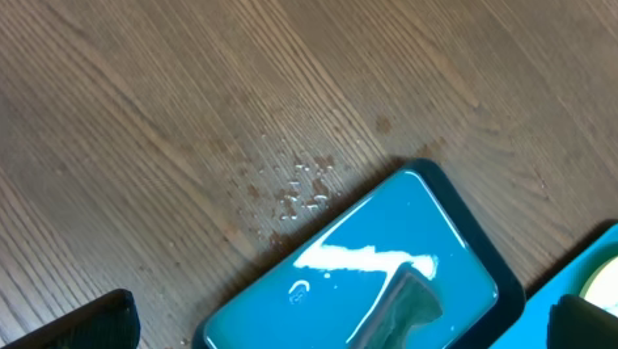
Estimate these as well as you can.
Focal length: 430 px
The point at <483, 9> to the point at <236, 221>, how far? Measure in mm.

357 mm.

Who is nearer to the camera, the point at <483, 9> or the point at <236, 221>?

The point at <236, 221>.

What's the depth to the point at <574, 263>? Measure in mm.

442 mm.

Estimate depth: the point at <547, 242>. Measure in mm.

451 mm.

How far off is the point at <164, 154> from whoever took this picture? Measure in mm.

398 mm.

